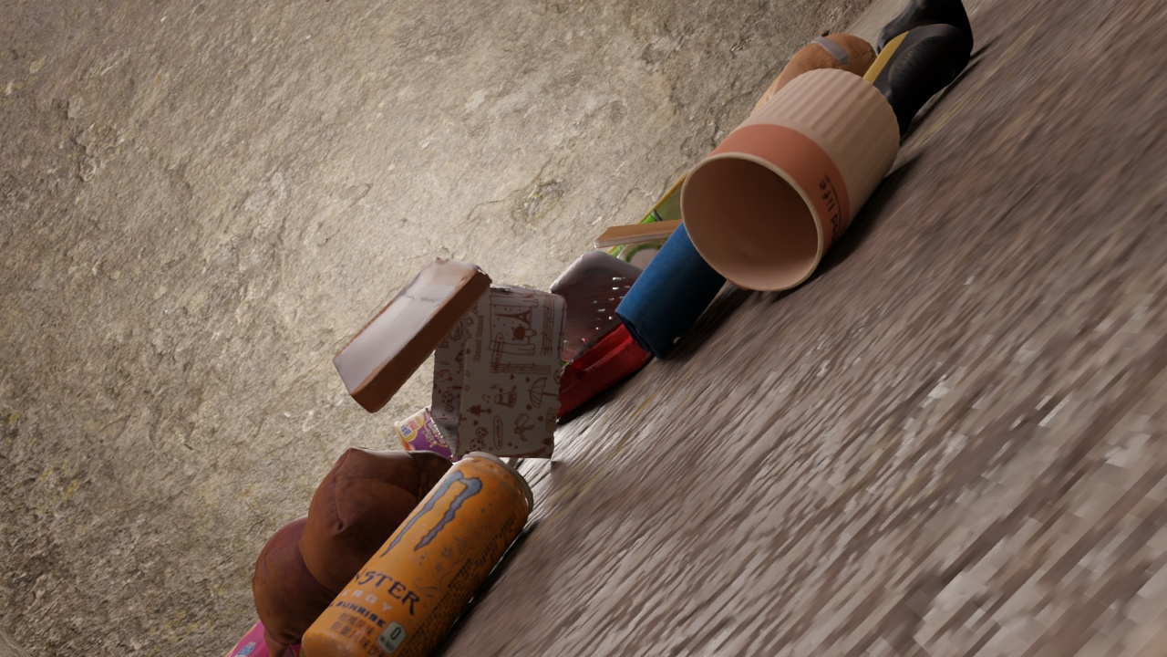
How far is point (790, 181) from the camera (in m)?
0.43
